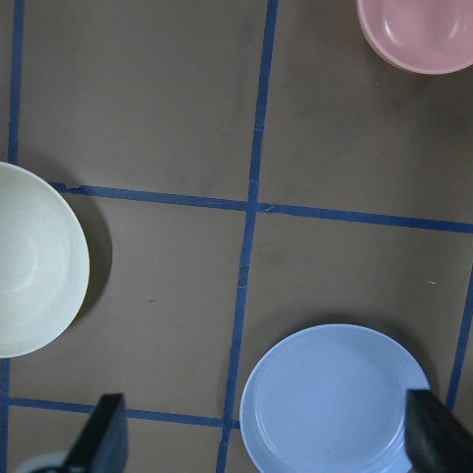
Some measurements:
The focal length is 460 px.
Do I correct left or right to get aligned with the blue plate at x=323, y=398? It's right for the blue plate at x=323, y=398.
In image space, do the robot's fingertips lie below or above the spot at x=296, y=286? In the image, the robot's fingertips are below the spot at x=296, y=286.
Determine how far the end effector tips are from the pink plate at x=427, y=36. approx 0.407 meters
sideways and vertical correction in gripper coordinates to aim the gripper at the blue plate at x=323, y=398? Move 0.090 meters right and 0.153 meters down.
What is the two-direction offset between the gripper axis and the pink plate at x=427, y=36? Shift 0.175 meters right and 0.215 meters up.
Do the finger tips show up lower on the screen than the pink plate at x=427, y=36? Yes.
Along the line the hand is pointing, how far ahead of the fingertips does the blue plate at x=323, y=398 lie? The blue plate at x=323, y=398 is 0.320 meters ahead.
